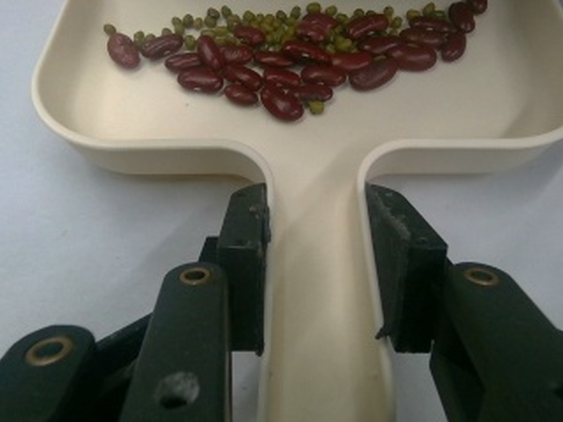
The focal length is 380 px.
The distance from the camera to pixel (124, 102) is 13 cm.
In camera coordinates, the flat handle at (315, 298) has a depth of 9 cm.
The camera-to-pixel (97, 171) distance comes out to 13 cm.
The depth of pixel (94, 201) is 13 cm.
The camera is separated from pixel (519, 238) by 12 cm.
